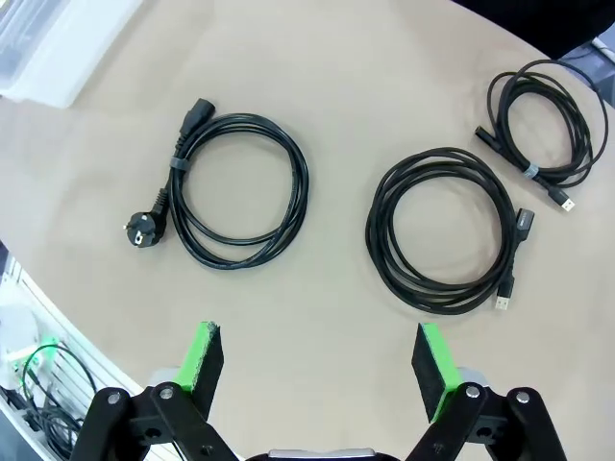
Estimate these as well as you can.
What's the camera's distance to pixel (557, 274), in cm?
approx. 30.2 centimetres
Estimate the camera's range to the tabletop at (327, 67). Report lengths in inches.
approx. 13.6 inches
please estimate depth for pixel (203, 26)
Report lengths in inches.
approx. 14.6 inches
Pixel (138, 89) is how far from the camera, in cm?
approx. 37.9 centimetres
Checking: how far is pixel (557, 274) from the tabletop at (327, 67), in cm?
approx. 33.0 centimetres
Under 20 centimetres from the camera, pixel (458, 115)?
no
